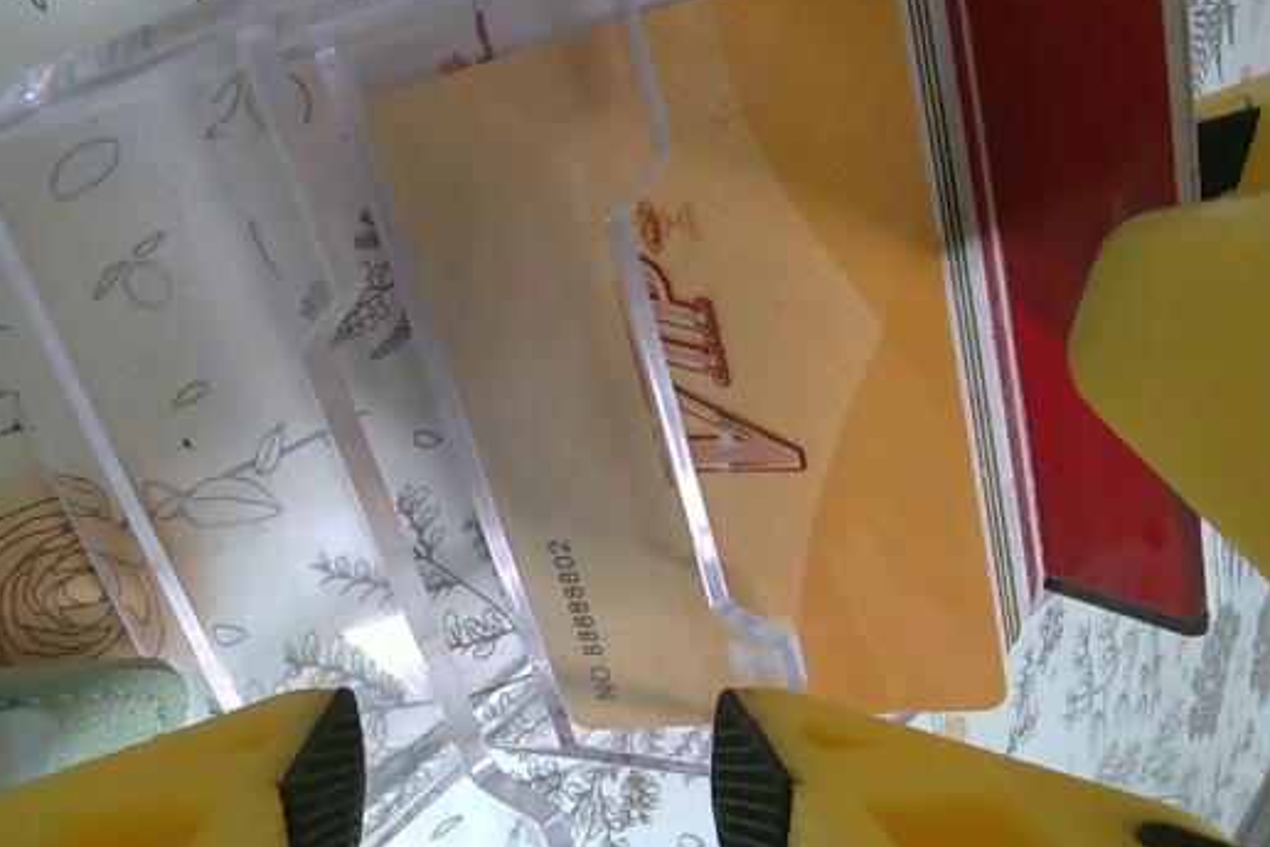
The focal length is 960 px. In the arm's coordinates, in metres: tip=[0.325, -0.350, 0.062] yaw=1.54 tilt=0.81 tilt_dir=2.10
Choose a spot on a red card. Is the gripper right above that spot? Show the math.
Red card: pixel (1079, 158)
Going straight down, the gripper lands at: (315, 630)
Offset right in the image ≈ 0.041 m
Offset up in the image ≈ 0.055 m
Image right, in the arm's axes = (cos(yaw), sin(yaw)) = (cos(1.54), sin(1.54)) = (0.031, 1.000)
Image up, in the arm's axes = (-sin(yaw), cos(yaw)) = (-1.000, 0.031)
Move = offset right × image right + offset up × image up = 0.041 × (0.031, 1.000) + 0.055 × (-1.000, 0.031) = (-0.054, 0.043) m
New position = tip + move = (0.325, -0.350) + (-0.054, 0.043) = (0.271, -0.307) m
Length of the move = √((-0.054)² + 0.043²) = 0.069 m
Lined up (within 0.02 m)? 0.069 ≥ 0.02, so no
